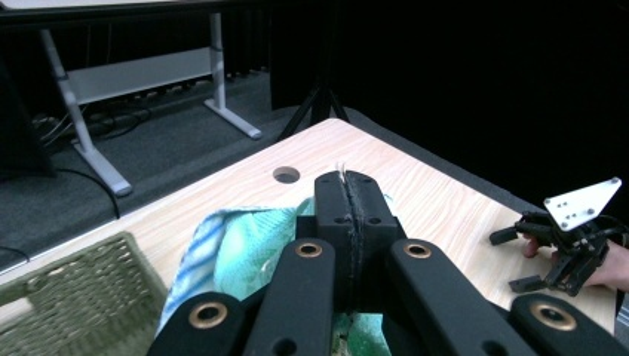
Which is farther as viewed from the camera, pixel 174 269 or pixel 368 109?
pixel 368 109

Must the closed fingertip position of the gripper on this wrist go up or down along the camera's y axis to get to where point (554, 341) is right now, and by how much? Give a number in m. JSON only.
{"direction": "down", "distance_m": 0.018}

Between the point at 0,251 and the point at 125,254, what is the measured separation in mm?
1205

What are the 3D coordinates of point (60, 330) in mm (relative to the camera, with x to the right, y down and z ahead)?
(-252, 150, 316)

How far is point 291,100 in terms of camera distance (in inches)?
73.21

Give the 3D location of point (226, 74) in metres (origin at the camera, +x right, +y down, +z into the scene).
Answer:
(-0.664, -0.777, 2.413)

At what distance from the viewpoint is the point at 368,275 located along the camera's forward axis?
0.082 metres

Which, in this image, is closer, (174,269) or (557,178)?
(174,269)

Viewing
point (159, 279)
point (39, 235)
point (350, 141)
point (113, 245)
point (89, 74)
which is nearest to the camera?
point (159, 279)

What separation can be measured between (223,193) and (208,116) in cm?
157.3

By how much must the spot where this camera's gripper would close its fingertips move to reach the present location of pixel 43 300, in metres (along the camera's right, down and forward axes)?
(-0.253, 0.102, 0.173)

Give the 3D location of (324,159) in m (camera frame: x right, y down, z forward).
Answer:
(0.019, -0.038, 0.643)

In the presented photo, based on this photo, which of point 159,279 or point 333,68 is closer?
point 159,279

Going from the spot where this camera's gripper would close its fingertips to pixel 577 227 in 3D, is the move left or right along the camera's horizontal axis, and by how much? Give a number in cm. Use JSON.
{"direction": "right", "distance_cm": 32.1}

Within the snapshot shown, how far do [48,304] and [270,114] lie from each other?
188.6 centimetres

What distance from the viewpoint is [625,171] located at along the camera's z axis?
1092 millimetres

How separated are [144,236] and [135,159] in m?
1.321

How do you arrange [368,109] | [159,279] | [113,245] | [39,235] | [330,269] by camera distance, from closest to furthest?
[330,269] → [159,279] → [113,245] → [39,235] → [368,109]

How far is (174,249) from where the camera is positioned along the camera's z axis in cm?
43.9

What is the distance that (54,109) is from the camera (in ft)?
5.719

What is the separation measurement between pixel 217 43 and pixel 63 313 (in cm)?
169.5

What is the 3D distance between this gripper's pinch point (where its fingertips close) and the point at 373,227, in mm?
33

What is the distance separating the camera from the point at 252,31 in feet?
7.685

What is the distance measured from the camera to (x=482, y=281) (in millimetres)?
465

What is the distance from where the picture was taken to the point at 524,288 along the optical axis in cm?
43.8

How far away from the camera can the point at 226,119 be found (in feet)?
6.417

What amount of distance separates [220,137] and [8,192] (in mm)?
937
